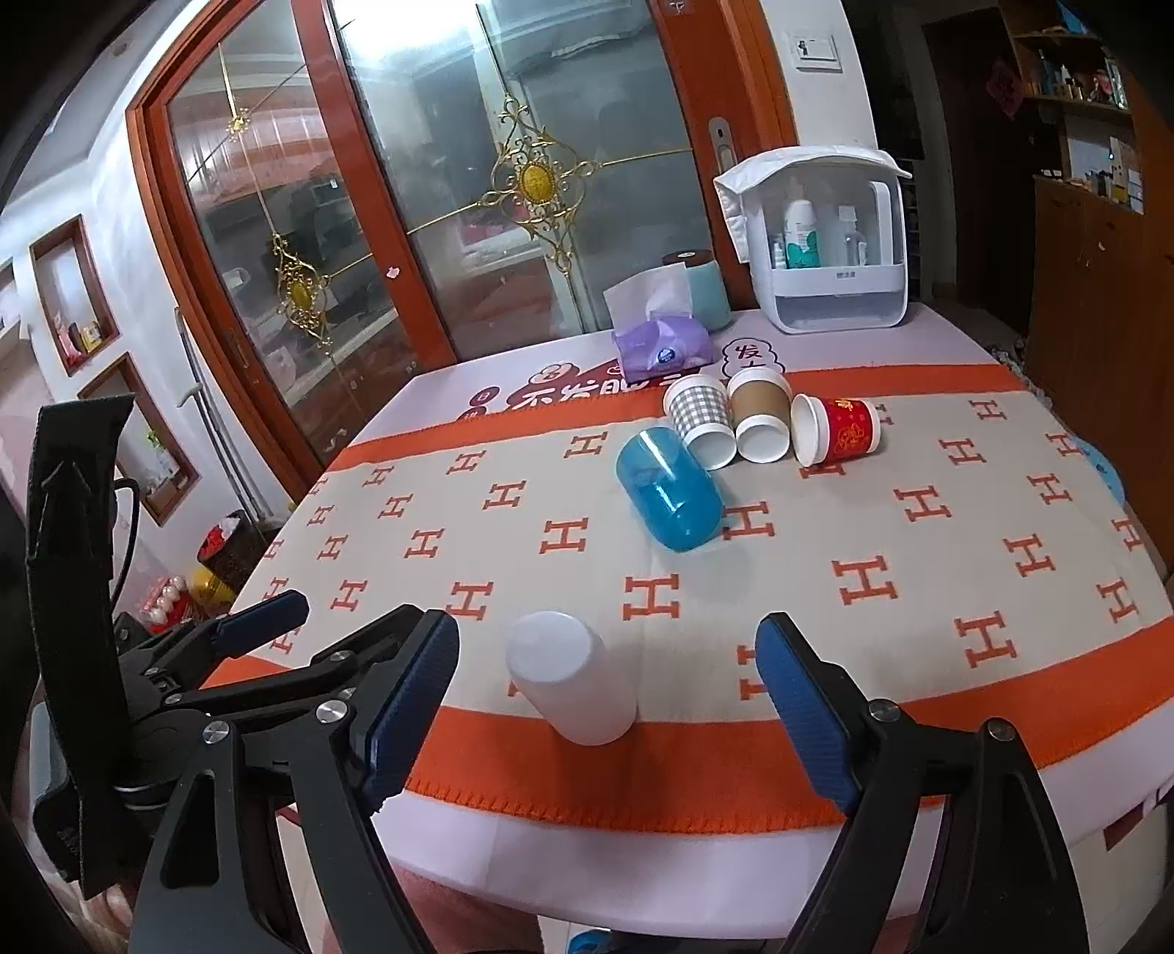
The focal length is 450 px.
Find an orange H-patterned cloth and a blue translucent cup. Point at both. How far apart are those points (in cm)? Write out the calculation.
Orange H-patterned cloth: at (968, 568), depth ≈ 28.5 cm
Blue translucent cup: at (670, 488), depth ≈ 37.3 cm
Offset in the image plane ≈ 25.8 cm
Depth offset = 37.3 - 28.5 = 8.8 cm
Total distance = √(offset in the image plane² + depth offset²) = √(25.8² + 8.8²) = 27.3 cm
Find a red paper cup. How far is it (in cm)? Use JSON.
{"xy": [841, 428], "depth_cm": 38.2}
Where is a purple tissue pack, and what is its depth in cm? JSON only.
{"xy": [662, 346], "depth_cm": 62.0}
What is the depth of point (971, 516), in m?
0.318
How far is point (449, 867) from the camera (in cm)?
22.2
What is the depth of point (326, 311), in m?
0.947
